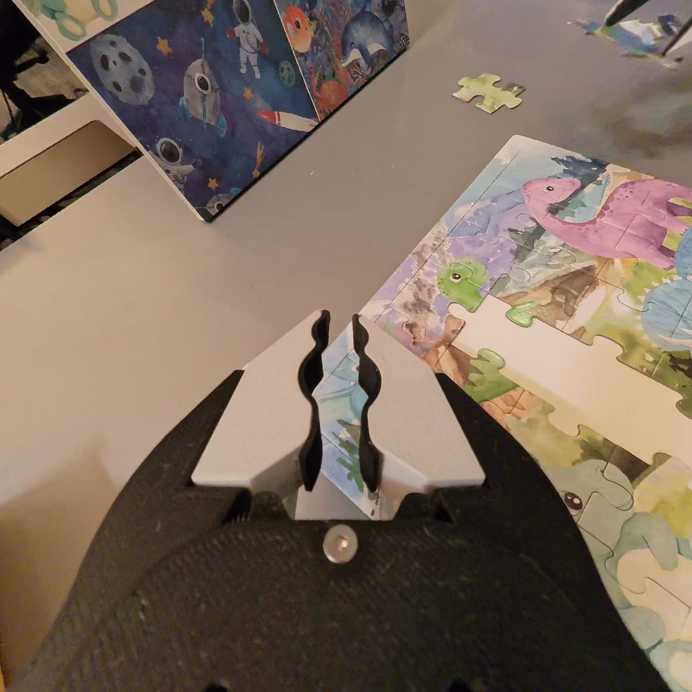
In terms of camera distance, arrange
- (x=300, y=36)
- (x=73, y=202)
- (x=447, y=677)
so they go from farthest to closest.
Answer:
(x=73, y=202) → (x=300, y=36) → (x=447, y=677)

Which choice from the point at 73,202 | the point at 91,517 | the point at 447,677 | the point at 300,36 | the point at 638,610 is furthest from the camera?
the point at 73,202

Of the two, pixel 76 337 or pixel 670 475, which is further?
pixel 76 337

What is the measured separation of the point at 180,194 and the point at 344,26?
21.5 cm

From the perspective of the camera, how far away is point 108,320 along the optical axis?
22.0 centimetres

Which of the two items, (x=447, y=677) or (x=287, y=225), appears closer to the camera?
(x=447, y=677)

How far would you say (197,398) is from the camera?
187 millimetres

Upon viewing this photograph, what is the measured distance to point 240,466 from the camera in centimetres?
6.7

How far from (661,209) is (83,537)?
0.416 metres

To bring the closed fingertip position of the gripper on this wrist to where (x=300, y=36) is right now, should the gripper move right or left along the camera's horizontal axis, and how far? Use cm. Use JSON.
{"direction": "left", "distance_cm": 3.8}

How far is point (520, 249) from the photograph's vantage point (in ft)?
0.658

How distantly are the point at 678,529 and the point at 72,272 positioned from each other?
1.389 feet

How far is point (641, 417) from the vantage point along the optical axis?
152 mm

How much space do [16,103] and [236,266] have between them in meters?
2.108

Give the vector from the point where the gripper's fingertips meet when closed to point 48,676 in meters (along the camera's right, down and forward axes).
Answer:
(-0.041, 0.060, -0.113)

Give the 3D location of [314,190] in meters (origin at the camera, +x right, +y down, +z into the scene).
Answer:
(-0.027, -0.133, 0.248)

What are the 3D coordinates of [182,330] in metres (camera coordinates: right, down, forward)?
(-0.117, -0.011, 0.208)

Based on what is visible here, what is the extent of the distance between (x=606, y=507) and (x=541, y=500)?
0.123 meters

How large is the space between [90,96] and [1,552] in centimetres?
48.3

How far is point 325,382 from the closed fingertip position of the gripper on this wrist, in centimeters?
4.8

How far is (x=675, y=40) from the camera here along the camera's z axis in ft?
0.482

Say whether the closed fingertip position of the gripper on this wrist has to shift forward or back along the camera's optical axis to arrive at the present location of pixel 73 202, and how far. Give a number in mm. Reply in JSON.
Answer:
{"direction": "forward", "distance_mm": 136}

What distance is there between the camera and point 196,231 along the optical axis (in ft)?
0.806

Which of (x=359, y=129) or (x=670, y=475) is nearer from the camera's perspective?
(x=670, y=475)

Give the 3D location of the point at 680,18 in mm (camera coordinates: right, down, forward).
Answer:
(321, -315, 279)

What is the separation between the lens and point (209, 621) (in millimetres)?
42

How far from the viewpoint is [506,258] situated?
19.9cm
